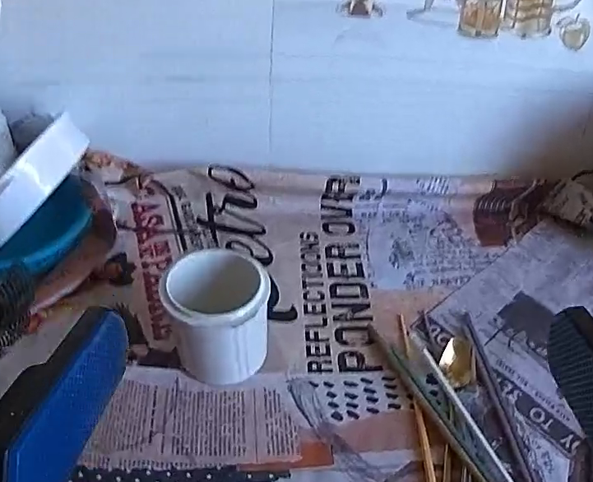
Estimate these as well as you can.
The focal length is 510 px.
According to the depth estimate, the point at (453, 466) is 37.3 centimetres from the camera.
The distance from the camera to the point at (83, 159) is 52.1 centimetres.
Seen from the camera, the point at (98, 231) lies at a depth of 54.7 centimetres.
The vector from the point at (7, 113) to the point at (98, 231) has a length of 21.3 centimetres.
